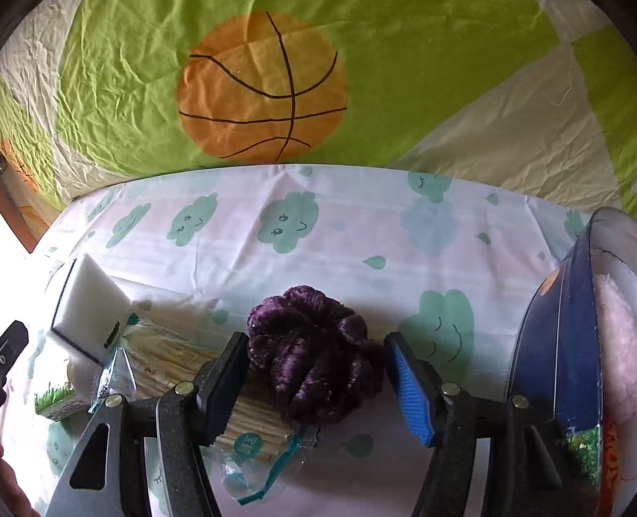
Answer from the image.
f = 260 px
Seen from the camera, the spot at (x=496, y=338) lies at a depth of 4.5 in.
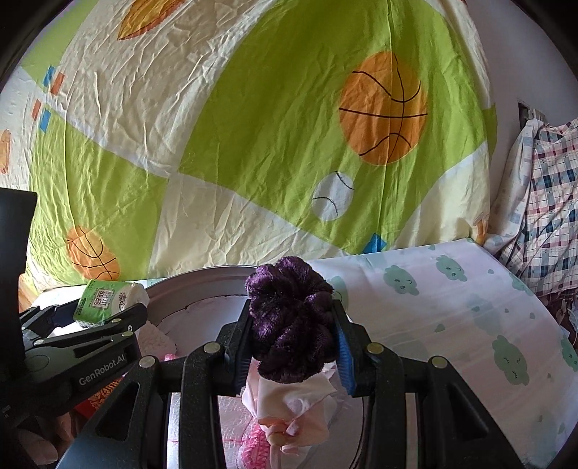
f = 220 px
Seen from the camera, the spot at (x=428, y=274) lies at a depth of 10.6 in.
